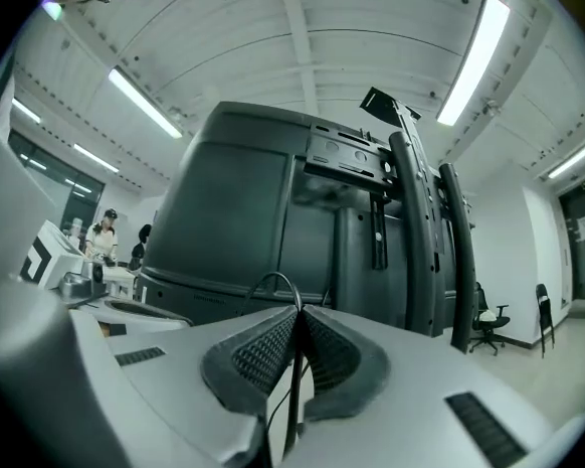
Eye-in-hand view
Quick sanity check: point (x=284, y=160) more than 10 inches out from the camera? yes
Point (x=226, y=132): how much farther than point (x=395, y=151)? Tell me briefly. 2.8 inches more distance.
What's the depth of point (x=392, y=266) in this frame? Tell me briefly. The depth is 11.4 inches.
How far from point (x=392, y=266) is point (x=272, y=221)? Tell me briefly. Around 10.8 inches.
distance from camera to point (x=272, y=221)? Tell me briefly. The camera is 12.1 inches from point (x=272, y=221).
Estimate the camera's range to point (x=415, y=256). Tell me briefly. I'd say 8.5 inches.
